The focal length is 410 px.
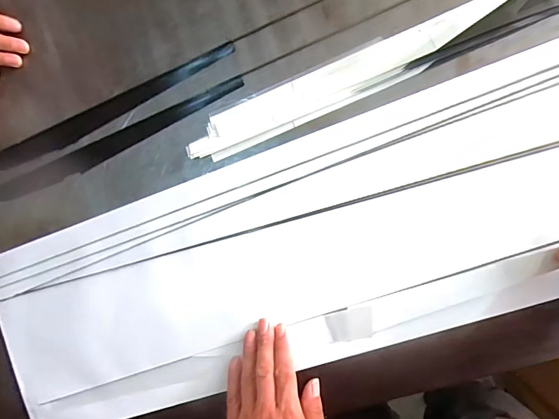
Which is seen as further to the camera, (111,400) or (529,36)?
(111,400)

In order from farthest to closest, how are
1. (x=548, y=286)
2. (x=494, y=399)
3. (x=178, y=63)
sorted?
(x=494, y=399)
(x=178, y=63)
(x=548, y=286)

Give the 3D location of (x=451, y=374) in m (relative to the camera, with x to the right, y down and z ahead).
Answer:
(0.198, 0.191, 0.470)

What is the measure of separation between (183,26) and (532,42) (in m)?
0.365

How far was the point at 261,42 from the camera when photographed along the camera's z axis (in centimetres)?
44.9

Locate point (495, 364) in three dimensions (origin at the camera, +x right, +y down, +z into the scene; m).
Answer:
(0.239, 0.171, 0.451)

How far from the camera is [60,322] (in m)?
0.498

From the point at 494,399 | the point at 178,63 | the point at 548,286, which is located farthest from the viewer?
the point at 494,399

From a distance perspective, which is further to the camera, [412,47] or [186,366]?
[186,366]

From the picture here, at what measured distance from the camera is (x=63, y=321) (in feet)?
1.633

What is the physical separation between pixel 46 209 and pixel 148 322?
7.11 inches

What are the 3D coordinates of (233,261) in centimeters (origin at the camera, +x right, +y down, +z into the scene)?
(-5.9, 6.8, 52.8)

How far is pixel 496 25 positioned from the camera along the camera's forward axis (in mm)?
400

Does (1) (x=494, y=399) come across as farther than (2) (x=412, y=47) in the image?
Yes

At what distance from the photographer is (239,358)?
0.447 metres

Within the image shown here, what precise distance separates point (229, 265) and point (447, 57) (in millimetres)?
344

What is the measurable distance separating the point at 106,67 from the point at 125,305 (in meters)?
0.281

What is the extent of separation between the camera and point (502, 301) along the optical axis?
403mm

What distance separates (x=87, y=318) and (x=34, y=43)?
341 mm

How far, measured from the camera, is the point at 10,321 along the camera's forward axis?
50.1cm

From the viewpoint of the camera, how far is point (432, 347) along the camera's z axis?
47.3 centimetres

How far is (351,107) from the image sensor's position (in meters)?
0.439

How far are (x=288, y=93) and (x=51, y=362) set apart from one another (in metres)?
0.431
